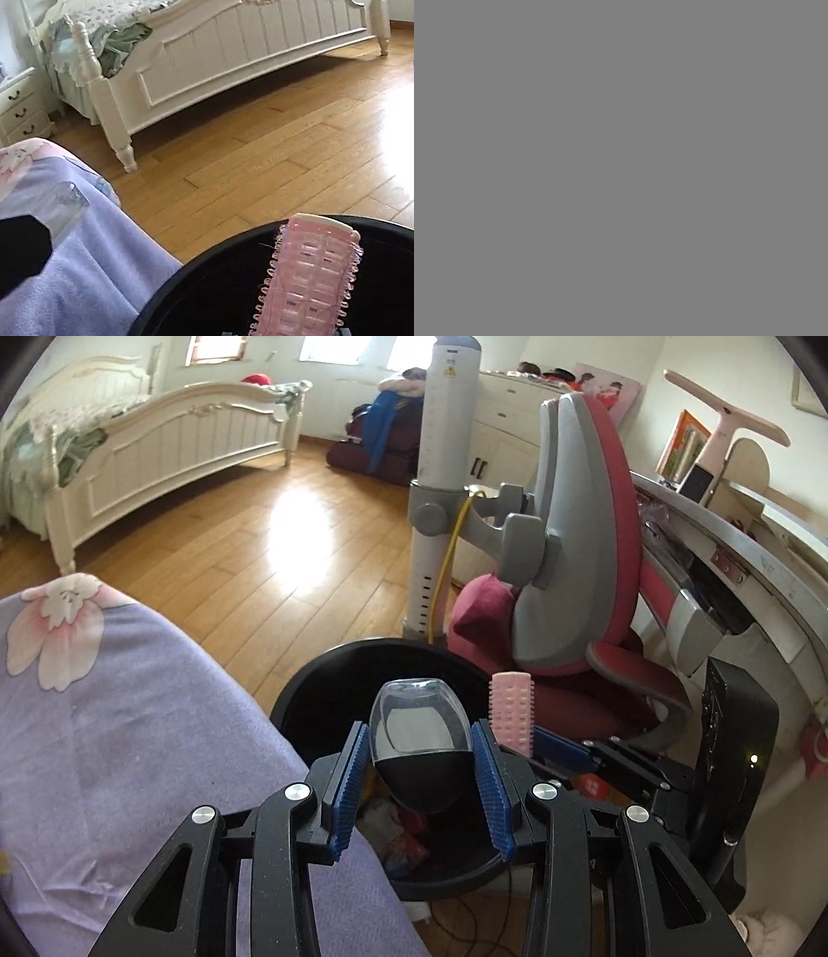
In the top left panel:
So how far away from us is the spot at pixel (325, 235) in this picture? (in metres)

0.109 m.

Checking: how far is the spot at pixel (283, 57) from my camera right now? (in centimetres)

189.5 cm.

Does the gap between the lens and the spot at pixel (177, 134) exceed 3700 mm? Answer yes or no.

No.

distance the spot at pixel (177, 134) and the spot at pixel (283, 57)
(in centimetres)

68.7 cm.

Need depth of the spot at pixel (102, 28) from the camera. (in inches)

58.3 in.

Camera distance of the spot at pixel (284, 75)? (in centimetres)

216.5 cm.

